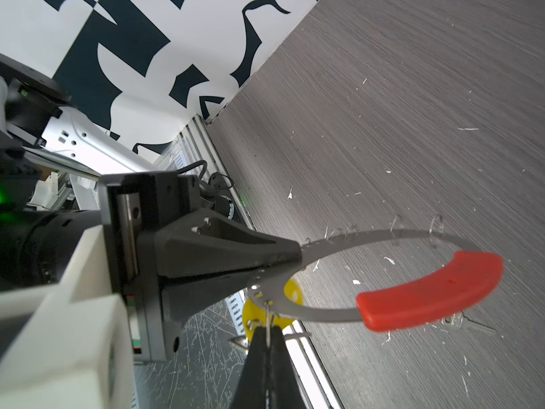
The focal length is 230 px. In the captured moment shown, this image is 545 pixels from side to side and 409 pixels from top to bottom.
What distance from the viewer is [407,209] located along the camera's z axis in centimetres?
36.1

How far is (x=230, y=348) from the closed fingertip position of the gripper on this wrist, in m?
0.421

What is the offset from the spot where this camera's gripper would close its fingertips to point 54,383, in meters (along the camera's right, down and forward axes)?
(-0.039, -0.018, -0.050)

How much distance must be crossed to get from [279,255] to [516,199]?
36.0 centimetres

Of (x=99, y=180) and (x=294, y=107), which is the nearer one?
(x=99, y=180)

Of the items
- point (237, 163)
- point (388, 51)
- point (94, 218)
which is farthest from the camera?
point (237, 163)

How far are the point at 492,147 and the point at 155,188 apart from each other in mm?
429

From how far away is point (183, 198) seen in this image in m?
0.154

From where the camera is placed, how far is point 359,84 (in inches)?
17.59

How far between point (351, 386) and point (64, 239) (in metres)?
0.399

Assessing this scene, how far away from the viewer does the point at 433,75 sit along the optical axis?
386mm

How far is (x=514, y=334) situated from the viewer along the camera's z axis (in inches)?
11.02

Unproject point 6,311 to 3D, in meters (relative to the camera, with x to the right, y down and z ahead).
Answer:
(-0.070, 0.026, 0.058)

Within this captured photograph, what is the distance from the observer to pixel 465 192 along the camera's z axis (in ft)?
1.090

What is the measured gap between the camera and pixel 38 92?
0.298m

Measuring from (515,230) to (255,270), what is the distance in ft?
1.189

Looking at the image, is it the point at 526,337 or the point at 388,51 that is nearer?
the point at 526,337

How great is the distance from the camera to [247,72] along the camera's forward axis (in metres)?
0.660

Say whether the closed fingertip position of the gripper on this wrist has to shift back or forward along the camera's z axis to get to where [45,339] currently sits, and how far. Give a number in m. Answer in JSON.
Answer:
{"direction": "back", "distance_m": 0.045}

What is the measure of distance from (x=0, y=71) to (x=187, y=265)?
1.234 ft

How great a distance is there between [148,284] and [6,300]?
0.179 ft

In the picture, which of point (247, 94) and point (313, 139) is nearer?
point (313, 139)

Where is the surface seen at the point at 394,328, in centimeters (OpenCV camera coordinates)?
(5.3, 5.1, 10.1)

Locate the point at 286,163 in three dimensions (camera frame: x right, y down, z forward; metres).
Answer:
(0.028, -0.080, 0.486)

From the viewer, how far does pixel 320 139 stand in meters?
0.460

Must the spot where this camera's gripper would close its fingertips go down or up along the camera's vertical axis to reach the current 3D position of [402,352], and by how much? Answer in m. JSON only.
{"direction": "down", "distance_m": 0.145}

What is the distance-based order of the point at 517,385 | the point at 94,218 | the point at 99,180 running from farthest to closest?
the point at 517,385, the point at 94,218, the point at 99,180
